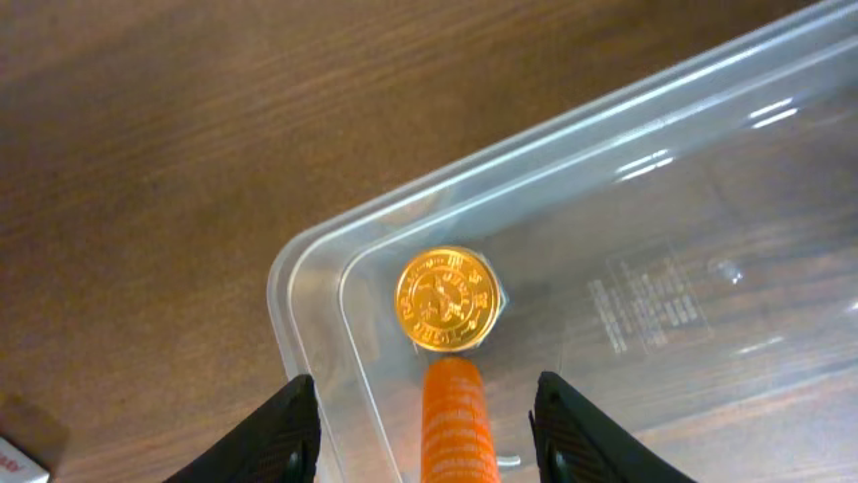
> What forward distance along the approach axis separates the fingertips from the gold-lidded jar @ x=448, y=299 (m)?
0.064 m
